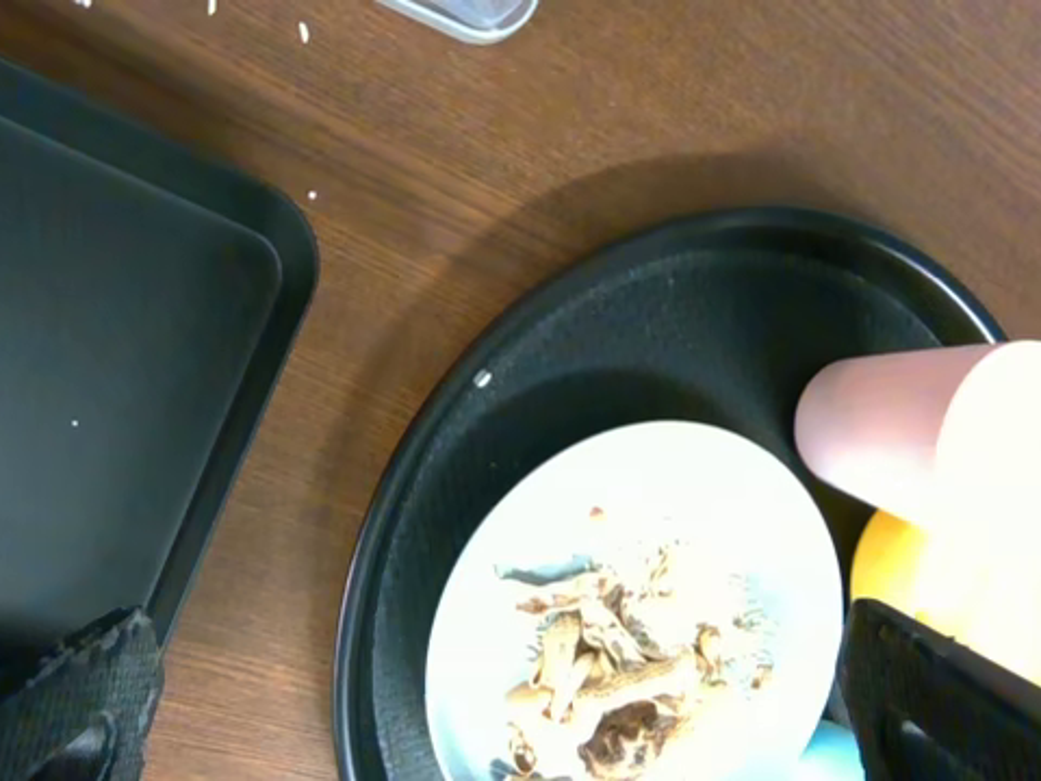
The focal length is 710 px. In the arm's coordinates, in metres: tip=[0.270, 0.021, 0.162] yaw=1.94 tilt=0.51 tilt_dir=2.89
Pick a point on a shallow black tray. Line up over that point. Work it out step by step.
Shallow black tray: at (5, 372)
Going straight down, the gripper lands at: (358, 459)
Gap right in the picture: about -0.112 m
Gap up in the picture: about 0.032 m
Picture right, in the arm's axes = (cos(yaw), sin(yaw)) = (cos(1.94), sin(1.94)) = (-0.361, 0.933)
Picture up, in the arm's axes = (-sin(yaw), cos(yaw)) = (-0.933, -0.361)
Move = gap right * picture right + gap up * picture up = -0.112 * (-0.361, 0.933) + 0.032 * (-0.933, -0.361) = (0.011, -0.116) m
Goal = tip + move = (0.270, 0.021) + (0.011, -0.116) = (0.281, -0.095) m
Distance to move = sqrt(0.011^2 + (-0.116)^2) = 0.117 m
Lined up to begin with (within 0.02 m)? 0.117 >= 0.02, so no
